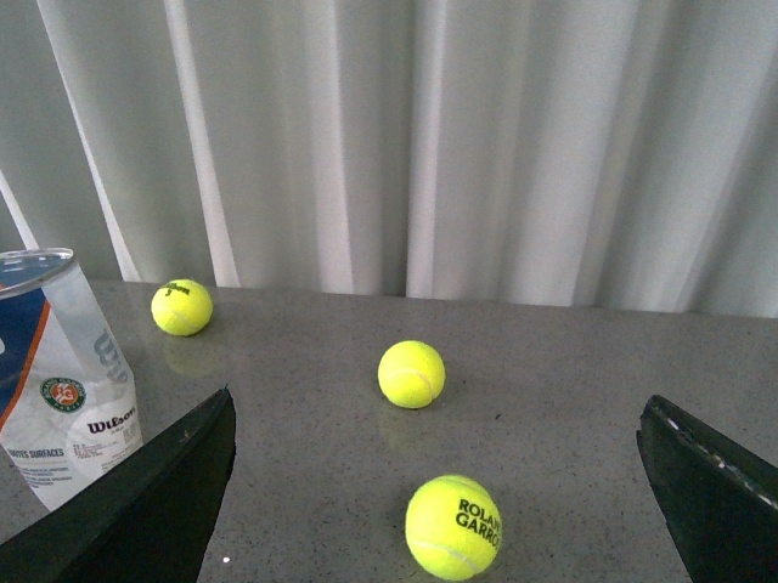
Does the can lie left or right of the jaws? Use a full sentence. With respect to the fingers, the can is located on the left.
Along the gripper's forward direction, how far do the fingertips have left to the can? Use a full sentence. Ignoring sideways offset, the can is ahead of the fingertips along the gripper's axis by 5.8 inches.
Give the up/down error between the gripper's forward axis and the can, measured in the wrist camera view. Use a full sentence. In the end effector's frame, the can's up/down displacement from the approach line is 5.5 inches down.
